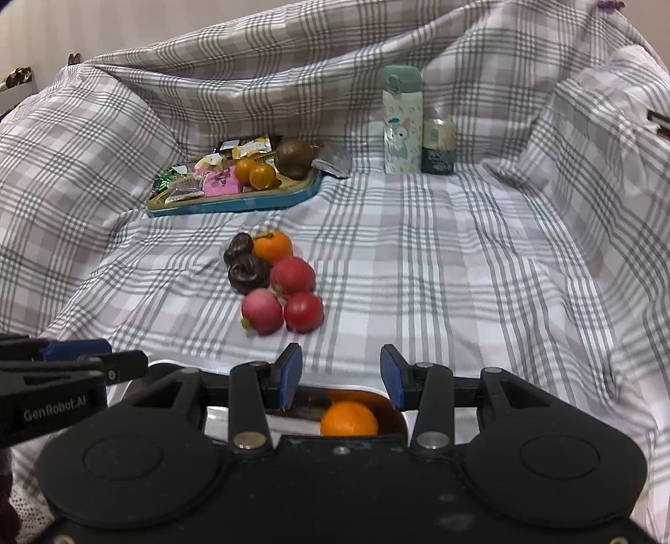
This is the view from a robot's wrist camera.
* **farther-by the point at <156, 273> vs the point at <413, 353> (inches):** 4
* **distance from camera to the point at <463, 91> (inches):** 17
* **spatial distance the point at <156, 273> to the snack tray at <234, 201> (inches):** 6
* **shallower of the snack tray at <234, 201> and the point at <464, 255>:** point at <464, 255>
